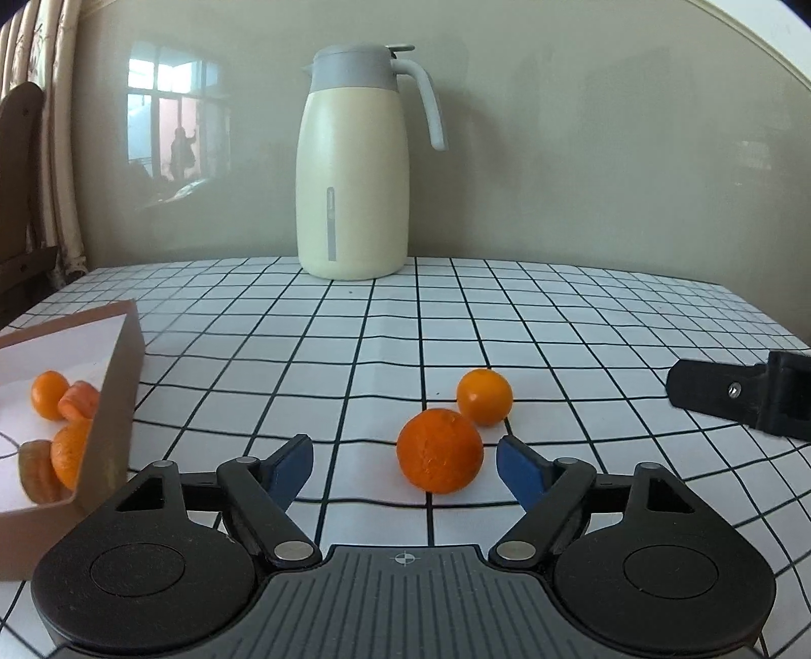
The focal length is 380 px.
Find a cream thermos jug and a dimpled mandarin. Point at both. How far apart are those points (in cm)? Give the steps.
Cream thermos jug: pixel (353, 143), depth: about 34.5 cm
Dimpled mandarin: pixel (440, 451), depth: about 15.0 cm
Gap across the image: about 26.2 cm
Depth gap = 34.5 - 15.0 = 19.5 cm
Total distance = sqrt(gap across the image^2 + depth gap^2) = sqrt(26.2^2 + 19.5^2) = 32.7 cm
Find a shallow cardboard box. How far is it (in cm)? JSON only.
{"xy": [97, 346], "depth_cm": 23.4}
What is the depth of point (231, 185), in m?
0.49
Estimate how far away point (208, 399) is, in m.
0.22
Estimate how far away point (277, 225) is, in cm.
51.5
